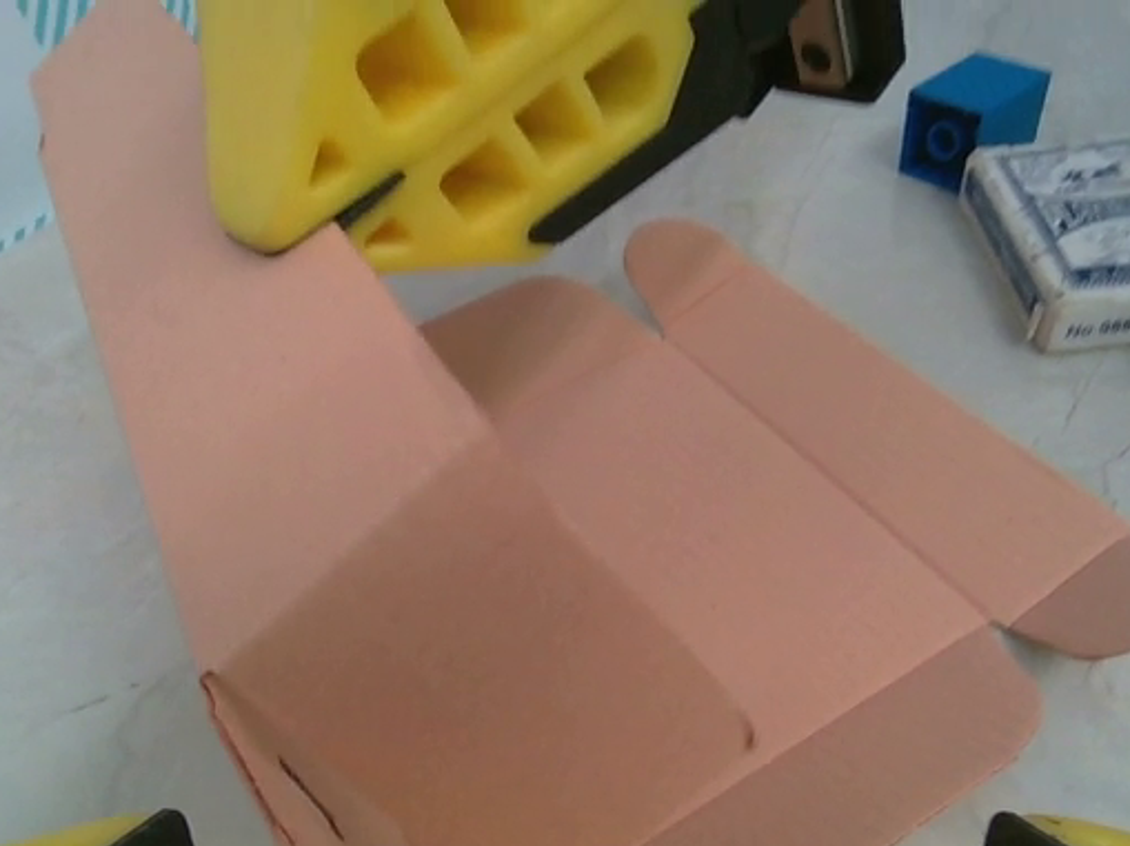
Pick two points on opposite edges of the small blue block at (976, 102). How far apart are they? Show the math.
Real size ≈ 5.0 cm
Edge pixels: (953, 189), (989, 54)
Size in pixels = √((989 − 953)² + (189 − 54)²) = 140 px
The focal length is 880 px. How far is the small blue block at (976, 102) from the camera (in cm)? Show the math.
Distance from the camera = focal length × real size / size in pixels = 880 × 5.0 / 140 = 31.4 cm
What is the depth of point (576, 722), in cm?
8.4
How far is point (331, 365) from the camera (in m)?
0.092
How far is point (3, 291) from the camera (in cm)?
37.9
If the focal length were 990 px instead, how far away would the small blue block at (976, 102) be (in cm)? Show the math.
Distance from the camera = focal length × real size / size in pixels = 990 × 5.0 / 140 = 35.4 cm
